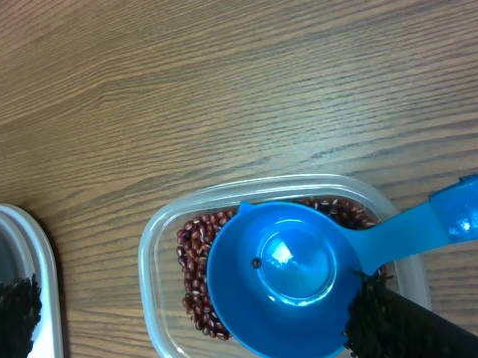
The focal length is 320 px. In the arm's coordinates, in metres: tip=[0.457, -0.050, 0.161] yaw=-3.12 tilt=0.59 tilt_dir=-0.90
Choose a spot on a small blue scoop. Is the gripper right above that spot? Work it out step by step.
Small blue scoop: pixel (282, 301)
Spot straight below the gripper: (267, 238)
Offset right in the image ≈ 0.009 m
Offset up in the image ≈ -0.038 m
Image right, in the arm's axes = (cos(yaw), sin(yaw)) = (cos(-3.12), sin(-3.12)) = (-1.000, -0.022)
Image up, in the arm's axes = (-sin(yaw), cos(yaw)) = (0.022, -1.000)
Move = offset right × image right + offset up × image up = 0.009 × (-1.000, -0.022) + (-0.038) × (0.022, -1.000) = (-0.010, 0.038) m
New position = tip + move = (0.457, -0.050) + (-0.010, 0.038) = (0.447, -0.012) m
Length of the move = √((-0.010)² + 0.038²) = 0.039 m
Lined up (within 0.02 m)? 0.039 ≥ 0.02, so no
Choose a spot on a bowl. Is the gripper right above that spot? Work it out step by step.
Bowl: pixel (159, 279)
Spot straight below the gripper: (267, 238)
Offset right in the image ≈ -0.070 m
Offset up in the image ≈ -0.031 m
Image right, in the arm's axes = (cos(yaw), sin(yaw)) = (cos(-3.12), sin(-3.12)) = (-1.000, -0.022)
Image up, in the arm's axes = (-sin(yaw), cos(yaw)) = (0.022, -1.000)
Move = offset right × image right + offset up × image up = -0.070 × (-1.000, -0.022) + (-0.031) × (0.022, -1.000) = (0.069, 0.033) m
New position = tip + move = (0.457, -0.050) + (0.069, 0.033) = (0.526, -0.017) m
Length of the move = √(0.069² + 0.033²) = 0.076 m
Lined up (within 0.02 m)? 0.076 ≥ 0.02, so no
